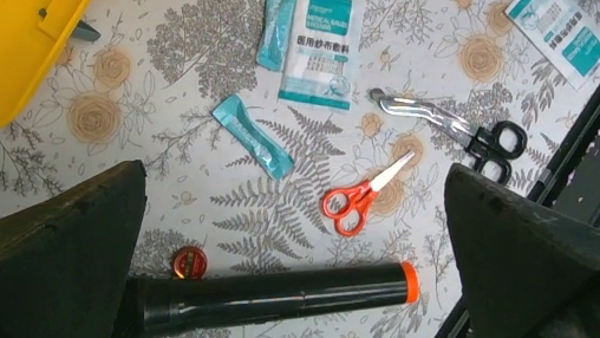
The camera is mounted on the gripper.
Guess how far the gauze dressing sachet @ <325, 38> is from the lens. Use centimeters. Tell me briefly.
In this image, the depth of the gauze dressing sachet @ <325, 38> is roughly 41.9 centimeters.
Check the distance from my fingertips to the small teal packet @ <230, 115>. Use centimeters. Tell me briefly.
Distance from the claw tips to the small teal packet @ <230, 115> is estimated at 26.1 centimeters.
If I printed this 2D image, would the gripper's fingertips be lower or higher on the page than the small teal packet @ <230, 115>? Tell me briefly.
In the 2D image, the gripper's fingertips appear lower than the small teal packet @ <230, 115>.
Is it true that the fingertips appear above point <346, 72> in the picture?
No.
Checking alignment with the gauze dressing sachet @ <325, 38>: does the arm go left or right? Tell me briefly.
The lateral correction needed for the gauze dressing sachet @ <325, 38> is to the right.
